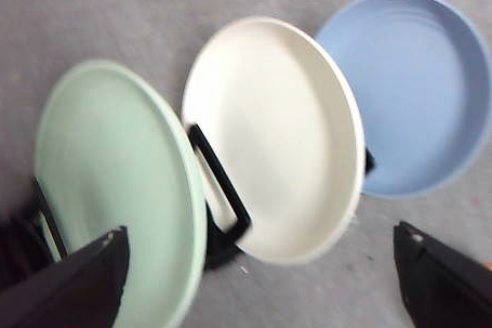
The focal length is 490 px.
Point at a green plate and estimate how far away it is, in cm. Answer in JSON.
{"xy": [116, 161], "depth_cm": 37.9}
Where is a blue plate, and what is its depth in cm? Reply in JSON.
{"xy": [413, 58], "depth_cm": 47.8}
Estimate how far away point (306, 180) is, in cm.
40.6
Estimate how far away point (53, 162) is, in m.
0.413
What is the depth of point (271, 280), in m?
0.459
